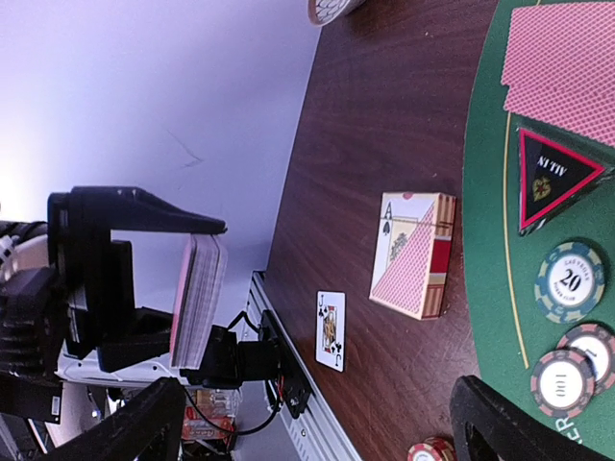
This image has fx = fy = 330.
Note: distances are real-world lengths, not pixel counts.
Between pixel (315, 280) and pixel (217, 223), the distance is 10 inches.
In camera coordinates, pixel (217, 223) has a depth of 7 inches.
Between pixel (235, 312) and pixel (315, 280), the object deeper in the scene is pixel (235, 312).
